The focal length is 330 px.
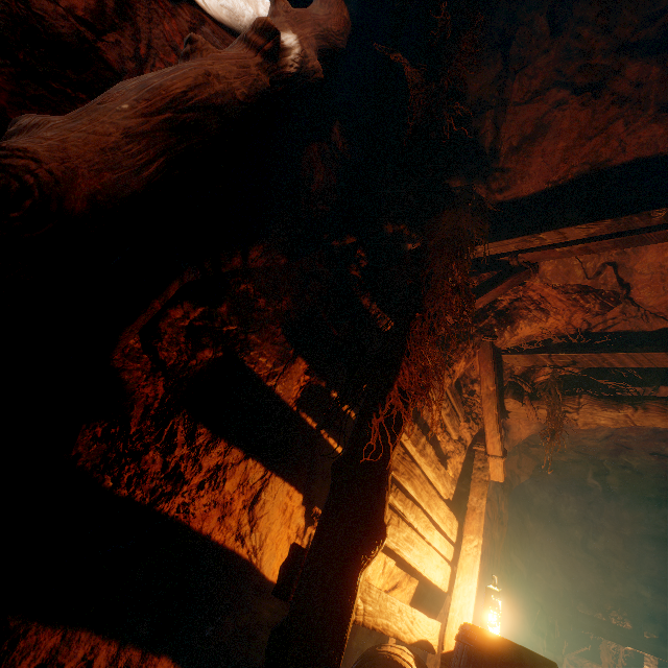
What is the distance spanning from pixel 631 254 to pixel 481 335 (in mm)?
1594

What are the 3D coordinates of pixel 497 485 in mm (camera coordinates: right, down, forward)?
(3192, 2968, 6527)

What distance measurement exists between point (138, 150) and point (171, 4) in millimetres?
1222

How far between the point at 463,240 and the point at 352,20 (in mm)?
1756

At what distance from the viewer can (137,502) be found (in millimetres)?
1563

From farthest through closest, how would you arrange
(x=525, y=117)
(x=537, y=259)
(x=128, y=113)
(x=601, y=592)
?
1. (x=601, y=592)
2. (x=537, y=259)
3. (x=525, y=117)
4. (x=128, y=113)

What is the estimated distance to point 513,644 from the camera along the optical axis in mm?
2211

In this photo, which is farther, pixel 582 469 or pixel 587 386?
pixel 582 469

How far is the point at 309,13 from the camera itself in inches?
77.0

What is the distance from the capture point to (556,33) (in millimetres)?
2330

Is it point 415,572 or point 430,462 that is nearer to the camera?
point 430,462

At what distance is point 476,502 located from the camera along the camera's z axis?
4008 mm

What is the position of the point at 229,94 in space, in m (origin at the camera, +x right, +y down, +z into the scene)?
(-0.42, -0.95, 1.32)

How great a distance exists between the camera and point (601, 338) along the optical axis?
4234 millimetres

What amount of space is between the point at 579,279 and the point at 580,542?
863 centimetres

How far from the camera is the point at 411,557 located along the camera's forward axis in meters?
2.97

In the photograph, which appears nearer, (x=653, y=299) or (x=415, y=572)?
(x=653, y=299)

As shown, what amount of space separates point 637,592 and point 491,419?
364 inches

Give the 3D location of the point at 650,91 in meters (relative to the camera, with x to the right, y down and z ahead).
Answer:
(2.30, -1.76, 2.42)

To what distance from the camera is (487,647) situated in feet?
7.34

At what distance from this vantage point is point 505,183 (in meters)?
3.24

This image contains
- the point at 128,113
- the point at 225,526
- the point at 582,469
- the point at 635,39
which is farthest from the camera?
the point at 582,469

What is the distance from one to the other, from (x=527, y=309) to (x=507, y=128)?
1973mm
